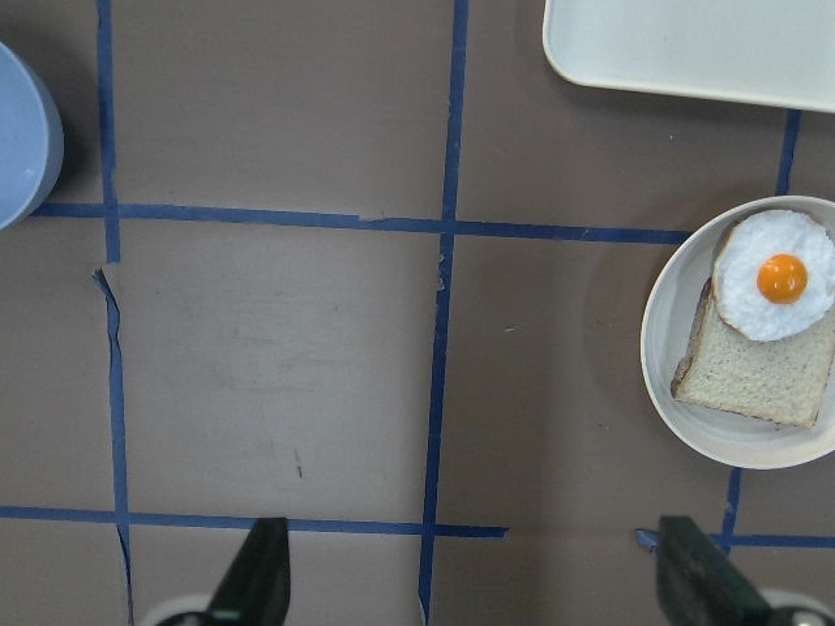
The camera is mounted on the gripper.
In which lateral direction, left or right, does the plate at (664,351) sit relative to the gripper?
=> Right.
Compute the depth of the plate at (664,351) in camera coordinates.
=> About 17.5 in.
